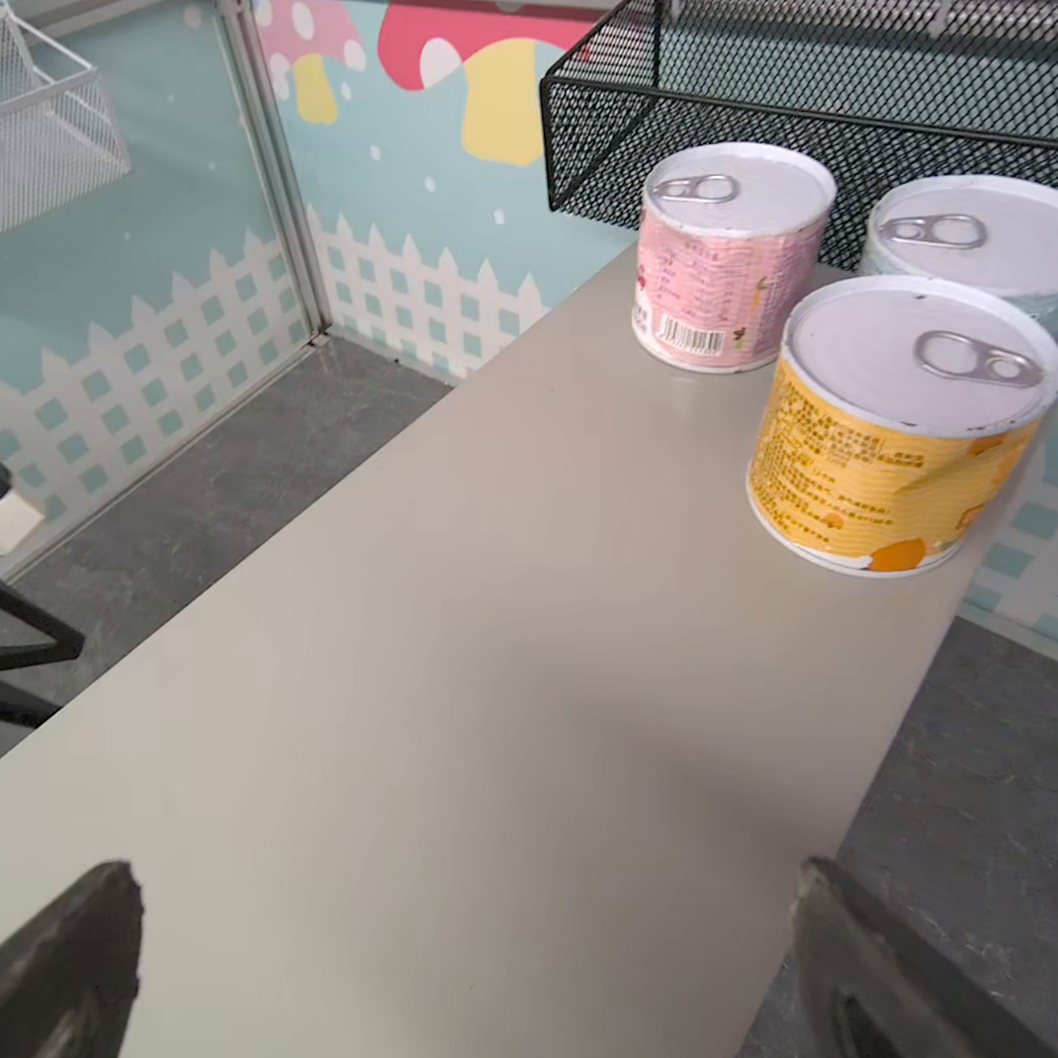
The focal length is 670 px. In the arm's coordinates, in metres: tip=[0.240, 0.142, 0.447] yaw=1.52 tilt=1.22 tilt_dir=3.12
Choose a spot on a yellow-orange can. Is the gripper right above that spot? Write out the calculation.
Yellow-orange can: at (918, 385)
Going straight down, the gripper lands at: (485, 1023)
Error right in the picture ~ 0.136 m
Error up in the picture ~ 0.135 m
Picture right, in the arm's axes = (cos(yaw), sin(yaw)) = (cos(1.52), sin(1.52)) = (0.051, 0.999)
Picture up, in the arm's axes = (-sin(yaw), cos(yaw)) = (-0.999, 0.051)
Move = error right * picture right + error up * picture up = 0.136 * (0.051, 0.999) + 0.135 * (-0.999, 0.051) = (-0.128, 0.143) m
Goal = tip + move = (0.240, 0.142) + (-0.128, 0.143) = (0.112, 0.285) m
Distance to move = sqrt((-0.128)**2 + 0.143**2) = 0.192 m
Lined up (within 0.02 m)? 0.192 >= 0.02, so no
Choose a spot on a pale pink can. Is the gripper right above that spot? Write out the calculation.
Pale pink can: at (740, 203)
Going straight down, the gripper lands at: (485, 1023)
Error right in the picture ~ 0.116 m
Error up in the picture ~ 0.247 m
Picture right, in the arm's axes = (cos(yaw), sin(yaw)) = (cos(1.52), sin(1.52)) = (0.051, 0.999)
Picture up, in the arm's axes = (-sin(yaw), cos(yaw)) = (-0.999, 0.051)
Move = error right * picture right + error up * picture up = 0.116 * (0.051, 0.999) + 0.247 * (-0.999, 0.051) = (-0.241, 0.128) m
Goal = tip + move = (0.240, 0.142) + (-0.241, 0.128) = (-0.001, 0.270) m
Distance to move = sqrt((-0.241)**2 + 0.128**2) = 0.273 m
Lined up (within 0.02 m)? 0.273 >= 0.02, so no
